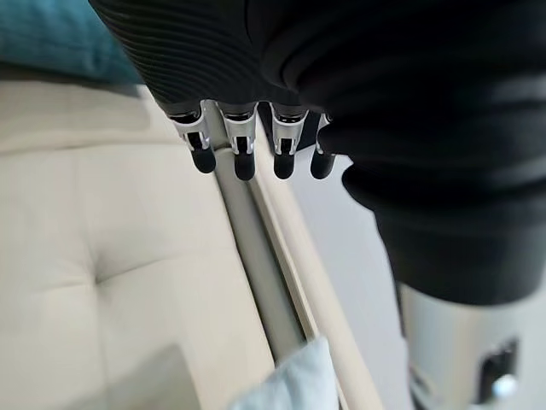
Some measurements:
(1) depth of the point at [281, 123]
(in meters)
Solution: 0.154 meters
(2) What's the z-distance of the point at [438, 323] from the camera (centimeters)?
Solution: 7.1 centimeters
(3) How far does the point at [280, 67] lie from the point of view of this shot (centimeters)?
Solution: 6.6 centimeters
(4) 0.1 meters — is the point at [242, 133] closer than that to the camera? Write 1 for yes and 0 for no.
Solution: 0
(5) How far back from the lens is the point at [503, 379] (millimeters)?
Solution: 73 millimeters
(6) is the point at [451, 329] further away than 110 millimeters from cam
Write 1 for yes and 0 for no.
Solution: 0
